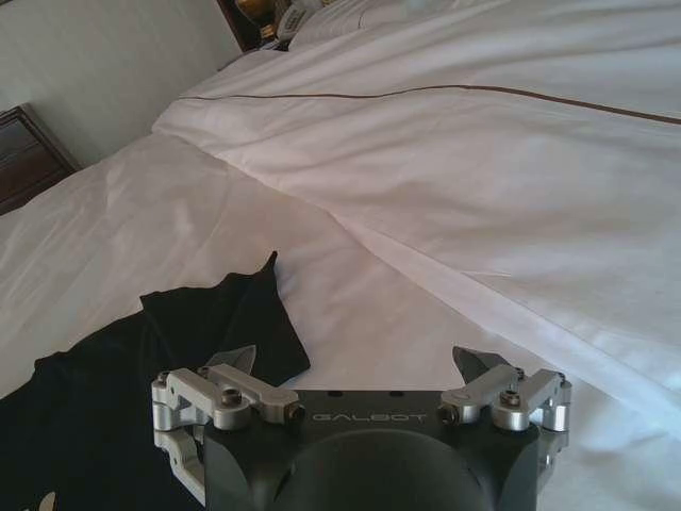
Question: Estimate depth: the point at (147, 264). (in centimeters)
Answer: approximately 61.3 cm

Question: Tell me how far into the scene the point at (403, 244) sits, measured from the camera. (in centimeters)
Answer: approximately 35.1 cm

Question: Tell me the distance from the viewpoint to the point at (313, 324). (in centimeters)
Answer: approximately 38.3 cm

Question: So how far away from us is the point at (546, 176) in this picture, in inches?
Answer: approximately 12.2 in

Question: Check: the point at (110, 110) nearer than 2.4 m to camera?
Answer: nope

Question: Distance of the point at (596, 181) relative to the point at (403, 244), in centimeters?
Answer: approximately 14.5 cm

